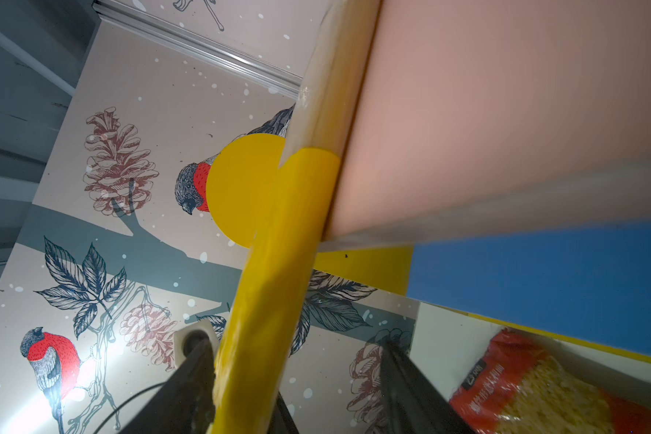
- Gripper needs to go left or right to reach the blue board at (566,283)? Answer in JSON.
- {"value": "right"}
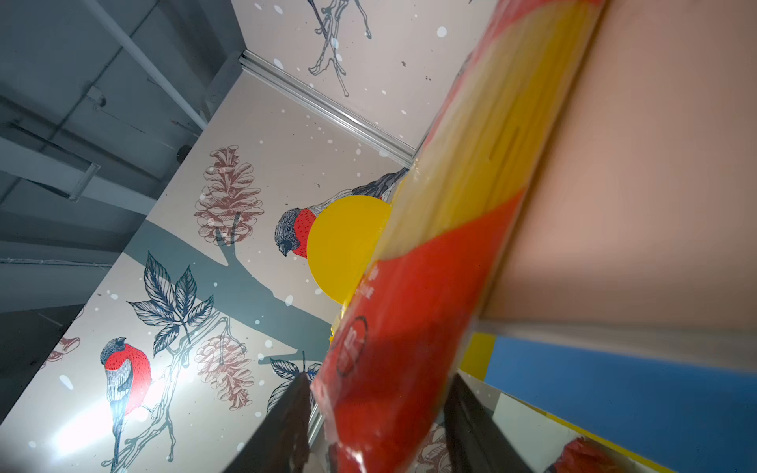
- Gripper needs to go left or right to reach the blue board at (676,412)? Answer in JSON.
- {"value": "right"}
